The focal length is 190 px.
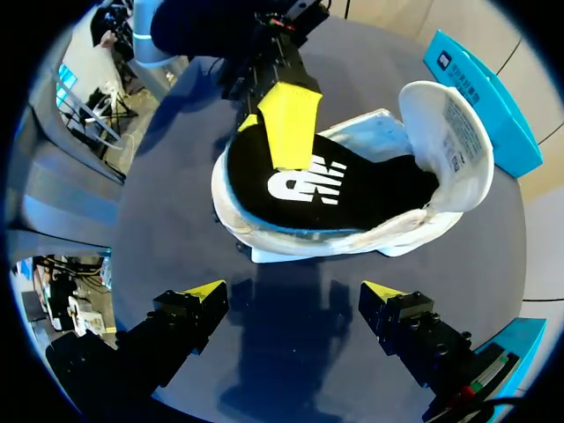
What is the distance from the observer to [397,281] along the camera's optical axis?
187 mm

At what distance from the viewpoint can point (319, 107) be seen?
238mm

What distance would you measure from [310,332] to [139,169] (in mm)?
344

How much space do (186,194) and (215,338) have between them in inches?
7.26

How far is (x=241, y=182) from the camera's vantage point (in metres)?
0.07

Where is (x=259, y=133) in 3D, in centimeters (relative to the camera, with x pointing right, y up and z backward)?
(-1.6, 3.8, -7.8)

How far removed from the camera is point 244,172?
0.07 m

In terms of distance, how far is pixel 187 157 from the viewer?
0.22m

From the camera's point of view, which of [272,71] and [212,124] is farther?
[212,124]

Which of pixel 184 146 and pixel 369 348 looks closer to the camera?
pixel 369 348

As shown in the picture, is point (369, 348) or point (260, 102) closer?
point (260, 102)

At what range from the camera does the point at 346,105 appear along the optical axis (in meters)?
0.24

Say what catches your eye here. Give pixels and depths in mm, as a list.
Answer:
- black insole (344, 189): 104 mm

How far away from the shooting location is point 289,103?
0.07 meters

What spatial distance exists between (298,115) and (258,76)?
42mm

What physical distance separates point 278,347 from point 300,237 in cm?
15.0

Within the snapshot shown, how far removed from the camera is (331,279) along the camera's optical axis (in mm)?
189

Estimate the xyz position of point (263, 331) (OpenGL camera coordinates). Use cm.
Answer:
(-3.4, -12.8, -17.6)
